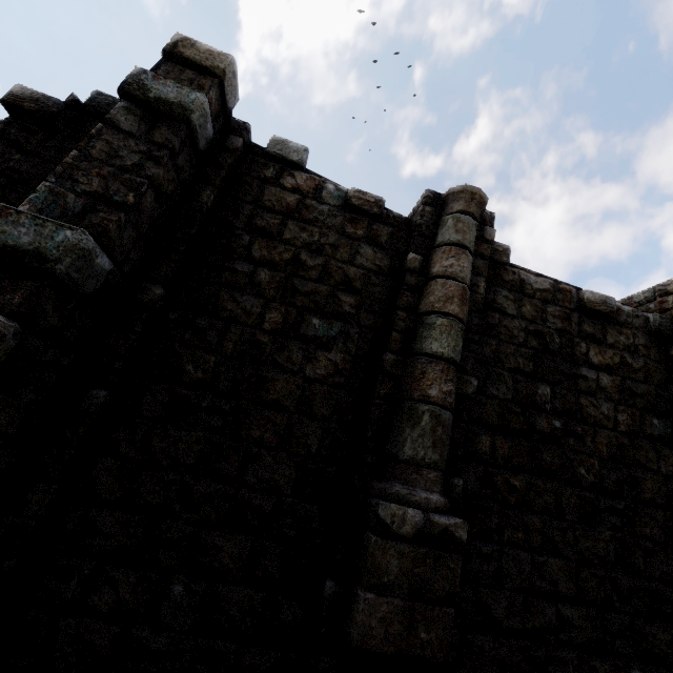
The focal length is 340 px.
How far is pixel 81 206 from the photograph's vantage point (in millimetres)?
3295

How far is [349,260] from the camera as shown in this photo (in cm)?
519

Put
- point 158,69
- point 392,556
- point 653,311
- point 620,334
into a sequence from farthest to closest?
point 653,311
point 620,334
point 158,69
point 392,556

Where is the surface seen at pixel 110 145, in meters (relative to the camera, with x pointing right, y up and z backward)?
(-2.43, 2.05, -3.62)

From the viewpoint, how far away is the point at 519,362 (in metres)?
5.28

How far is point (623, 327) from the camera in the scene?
19.4 ft

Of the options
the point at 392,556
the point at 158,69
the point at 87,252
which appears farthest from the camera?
the point at 158,69

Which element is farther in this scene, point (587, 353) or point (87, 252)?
point (587, 353)

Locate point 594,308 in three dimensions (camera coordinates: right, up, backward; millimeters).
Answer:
(4426, 478, -5770)

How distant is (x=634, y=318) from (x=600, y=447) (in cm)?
259

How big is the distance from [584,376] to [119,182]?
6934 mm

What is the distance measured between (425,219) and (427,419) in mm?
3202

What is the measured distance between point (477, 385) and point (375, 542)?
2.74 meters

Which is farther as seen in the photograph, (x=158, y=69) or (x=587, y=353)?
(x=587, y=353)

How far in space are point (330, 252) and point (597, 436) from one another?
496 cm

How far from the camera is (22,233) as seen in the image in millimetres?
2709

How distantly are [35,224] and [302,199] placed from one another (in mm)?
3467

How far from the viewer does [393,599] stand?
10.5 feet

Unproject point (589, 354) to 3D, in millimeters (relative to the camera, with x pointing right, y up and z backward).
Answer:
(4198, -305, -5586)

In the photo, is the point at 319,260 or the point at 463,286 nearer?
the point at 463,286

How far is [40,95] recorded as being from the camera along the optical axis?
15.6ft

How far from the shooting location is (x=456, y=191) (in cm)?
537

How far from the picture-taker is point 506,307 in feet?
18.2
